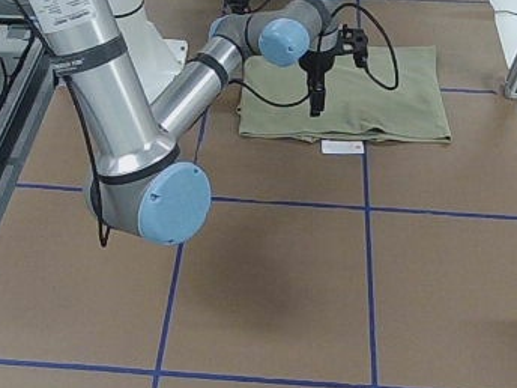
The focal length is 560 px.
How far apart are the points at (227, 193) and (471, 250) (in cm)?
54.3
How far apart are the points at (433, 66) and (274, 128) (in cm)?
48.7
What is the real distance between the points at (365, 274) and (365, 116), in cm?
44.9
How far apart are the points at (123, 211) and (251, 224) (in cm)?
49.2
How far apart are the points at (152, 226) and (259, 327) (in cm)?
42.3
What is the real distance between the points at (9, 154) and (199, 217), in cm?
193.4
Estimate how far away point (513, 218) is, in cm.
121.9
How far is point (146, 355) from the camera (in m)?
1.040
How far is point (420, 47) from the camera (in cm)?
155.2
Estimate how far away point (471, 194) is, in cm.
126.2
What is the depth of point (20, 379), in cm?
101.2
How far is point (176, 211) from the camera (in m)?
0.741
